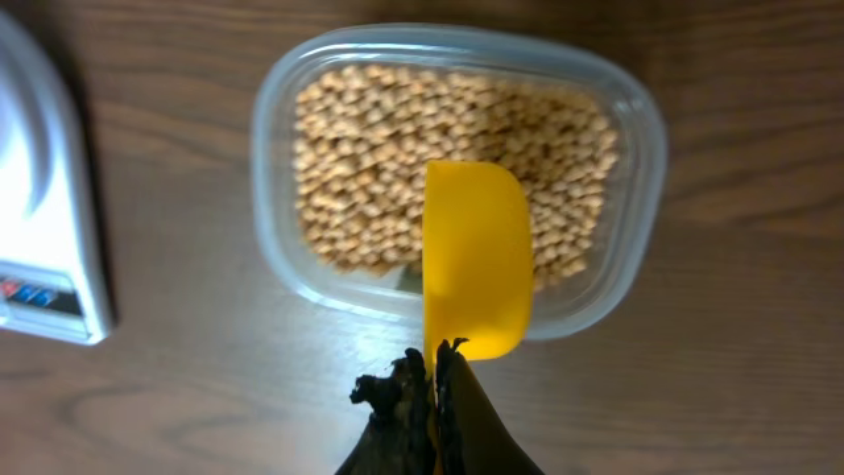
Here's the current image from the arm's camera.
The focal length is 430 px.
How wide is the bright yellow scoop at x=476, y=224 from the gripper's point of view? 29 millimeters
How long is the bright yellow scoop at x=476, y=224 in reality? 54 millimeters
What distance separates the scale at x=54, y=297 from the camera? 287 millimeters
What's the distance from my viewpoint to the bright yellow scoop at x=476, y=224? 112 millimeters
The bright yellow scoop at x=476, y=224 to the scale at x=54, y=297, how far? 317 millimeters
